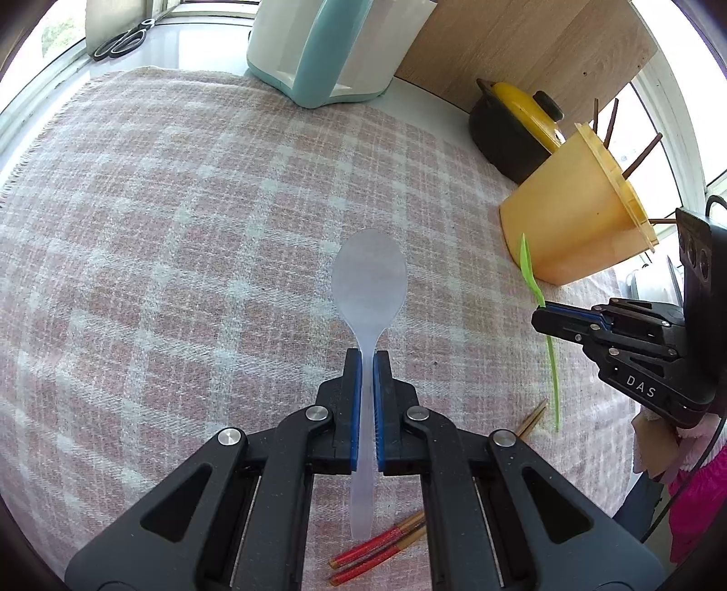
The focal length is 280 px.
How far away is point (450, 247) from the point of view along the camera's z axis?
0.724 ft

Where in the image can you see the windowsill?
(190, 32)

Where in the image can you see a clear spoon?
[368,291]

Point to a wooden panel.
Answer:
(523,41)

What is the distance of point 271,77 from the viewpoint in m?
0.203

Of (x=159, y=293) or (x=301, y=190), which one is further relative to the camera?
(x=301, y=190)

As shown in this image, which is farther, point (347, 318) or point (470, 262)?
point (470, 262)

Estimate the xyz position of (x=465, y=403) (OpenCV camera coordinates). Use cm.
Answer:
(7.0, 8.1, 17.5)

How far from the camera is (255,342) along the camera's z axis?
0.457 feet

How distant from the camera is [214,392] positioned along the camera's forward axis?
120 mm

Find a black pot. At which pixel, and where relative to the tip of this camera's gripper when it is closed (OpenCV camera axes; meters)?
[495, 131], offset (0.165, -0.231, 0.156)

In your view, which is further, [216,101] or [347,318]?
[216,101]

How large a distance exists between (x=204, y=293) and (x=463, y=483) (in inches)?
5.76

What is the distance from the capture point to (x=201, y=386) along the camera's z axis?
0.119 meters

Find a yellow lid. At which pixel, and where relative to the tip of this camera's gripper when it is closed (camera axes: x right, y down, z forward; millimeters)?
(527, 109), offset (202, -255, 121)

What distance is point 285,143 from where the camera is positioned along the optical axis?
0.641 ft

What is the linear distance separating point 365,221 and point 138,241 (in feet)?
0.509

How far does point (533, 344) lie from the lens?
0.225 metres

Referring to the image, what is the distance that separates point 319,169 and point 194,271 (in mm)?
118

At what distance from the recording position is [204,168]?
6.32 inches

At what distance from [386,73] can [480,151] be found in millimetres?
167

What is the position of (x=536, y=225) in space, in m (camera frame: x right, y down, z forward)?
(0.159, -0.057, 0.220)
